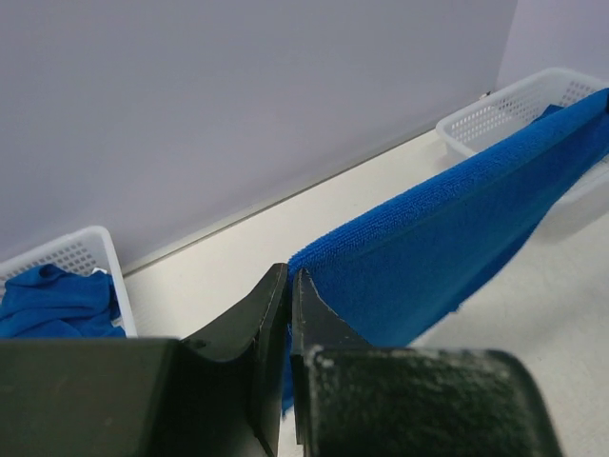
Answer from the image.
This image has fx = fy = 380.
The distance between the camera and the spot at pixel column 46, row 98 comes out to 483 mm.
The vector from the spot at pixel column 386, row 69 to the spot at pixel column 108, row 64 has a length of 497 mm.
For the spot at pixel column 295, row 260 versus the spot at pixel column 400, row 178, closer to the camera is the spot at pixel column 295, row 260.
